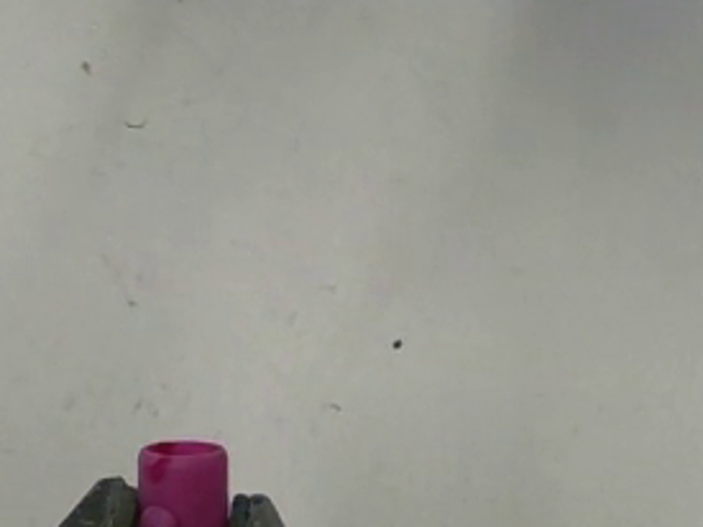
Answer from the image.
How far off is the point at <594, 454> from whoever took this picture?
Options: 14.7 cm | 3.1 cm | 32.0 cm | 6.8 cm
32.0 cm
How far off is the point at <136, 198> from whoever took this picture?
Options: 23.4 cm | 52.2 cm | 34.9 cm | 15.6 cm
34.9 cm
How far off is the point at <642, 364> from whoever took this picture?
Options: 22.5 cm | 33.5 cm | 15.1 cm
33.5 cm
How far off is the point at <509, 431> from whoever took this picture?
Options: 22.1 cm | 32.1 cm
32.1 cm
How far off is the point at <175, 405> from whoever took this picture?
Options: 55.5 cm | 18.0 cm | 10.2 cm | 31.6 cm
31.6 cm
How far off is the point at <479, 257> from whoever took this picture?
Options: 65.8 cm | 34.9 cm
34.9 cm
Camera-to-point at <264, 106> range?
Options: 25.9 cm | 37.1 cm
37.1 cm
